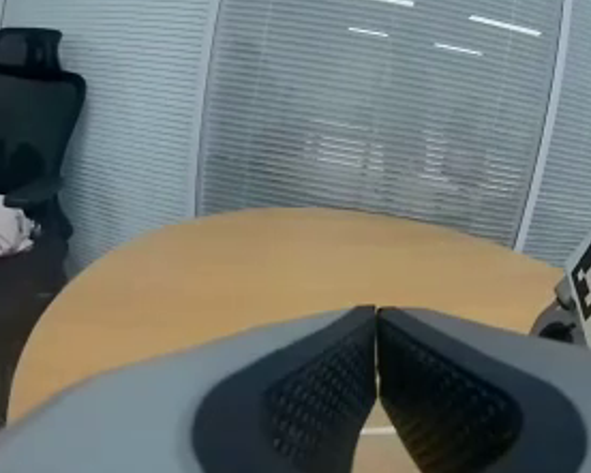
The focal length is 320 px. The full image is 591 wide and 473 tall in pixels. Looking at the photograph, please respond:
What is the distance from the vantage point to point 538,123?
2.582 feet

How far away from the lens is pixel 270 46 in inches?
34.93

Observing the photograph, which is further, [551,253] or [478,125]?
[551,253]

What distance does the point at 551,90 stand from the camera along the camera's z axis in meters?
0.73

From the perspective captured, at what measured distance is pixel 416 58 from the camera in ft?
2.64

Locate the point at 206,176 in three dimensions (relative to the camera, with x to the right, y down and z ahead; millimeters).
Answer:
(-304, -193, 1099)

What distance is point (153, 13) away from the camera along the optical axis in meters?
0.93

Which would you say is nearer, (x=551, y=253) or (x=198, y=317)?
(x=198, y=317)

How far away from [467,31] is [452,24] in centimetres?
5.2

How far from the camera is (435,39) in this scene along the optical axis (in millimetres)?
768

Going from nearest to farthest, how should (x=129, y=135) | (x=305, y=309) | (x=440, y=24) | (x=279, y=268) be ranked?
(x=305, y=309) < (x=279, y=268) < (x=440, y=24) < (x=129, y=135)

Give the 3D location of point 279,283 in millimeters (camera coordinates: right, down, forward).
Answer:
(-27, 79, 562)

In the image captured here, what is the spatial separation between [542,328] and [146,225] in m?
1.26

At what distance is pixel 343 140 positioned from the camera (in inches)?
37.39

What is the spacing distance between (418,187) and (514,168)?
13.05 inches

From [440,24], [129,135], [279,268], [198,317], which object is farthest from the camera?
[129,135]

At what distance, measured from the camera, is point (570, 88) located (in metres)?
0.71

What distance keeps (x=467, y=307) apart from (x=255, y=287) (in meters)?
0.36

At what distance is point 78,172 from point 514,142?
1.62 meters

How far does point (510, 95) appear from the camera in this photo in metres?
0.78

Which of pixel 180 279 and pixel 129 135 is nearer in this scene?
pixel 180 279

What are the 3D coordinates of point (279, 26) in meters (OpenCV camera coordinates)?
(-0.076, -0.628, 0.859)

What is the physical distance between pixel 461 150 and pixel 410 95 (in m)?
0.24
